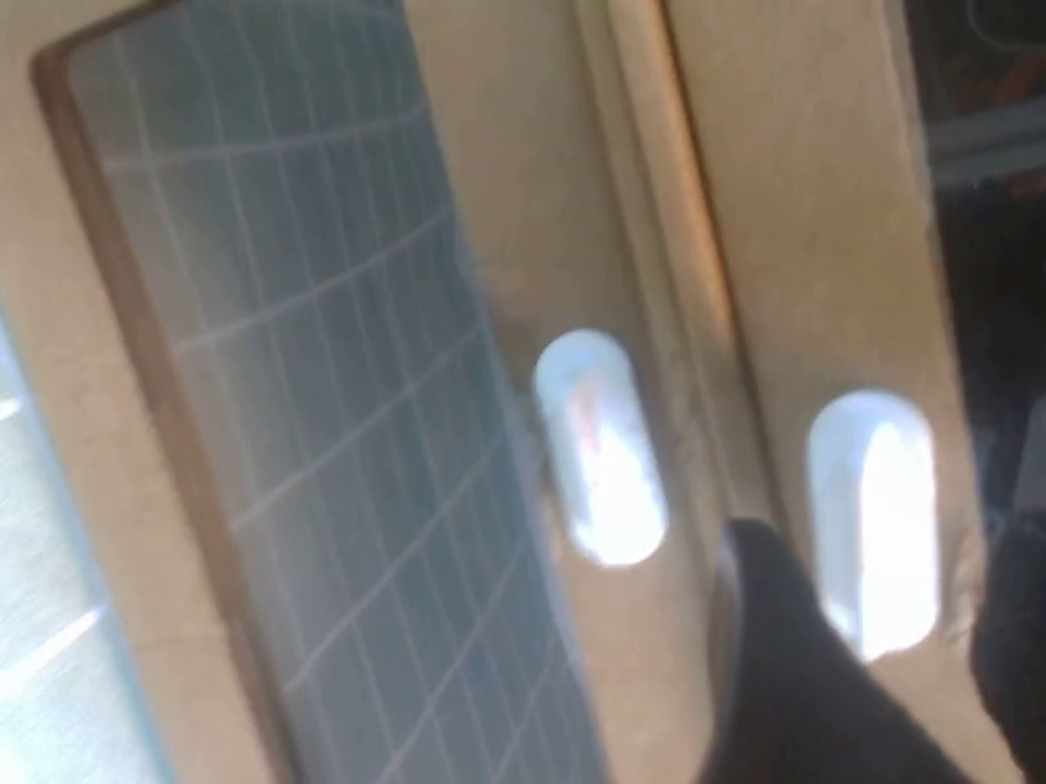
Q: How long is the white half-round notch at <605, 464> from one end to the other (cm)?
A: 4
Q: Does the white half-round notch at <605, 464> stretch wider than 3 centimetres? (Y/N)
A: N
